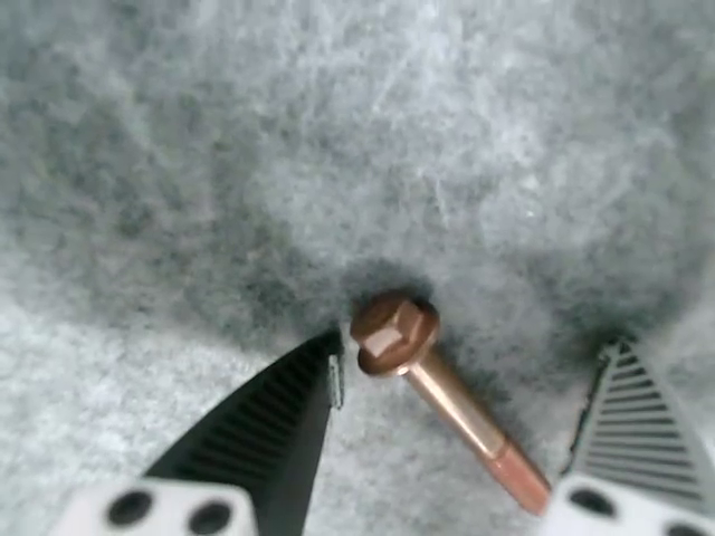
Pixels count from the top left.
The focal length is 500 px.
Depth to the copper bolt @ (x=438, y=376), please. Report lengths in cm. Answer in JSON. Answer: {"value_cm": 12.5}
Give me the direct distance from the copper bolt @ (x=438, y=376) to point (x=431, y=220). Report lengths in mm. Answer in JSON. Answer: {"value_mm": 39}
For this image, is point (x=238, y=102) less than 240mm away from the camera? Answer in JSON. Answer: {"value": true}
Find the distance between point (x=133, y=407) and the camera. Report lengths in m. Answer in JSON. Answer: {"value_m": 0.134}
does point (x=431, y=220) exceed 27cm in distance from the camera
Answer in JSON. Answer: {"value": false}
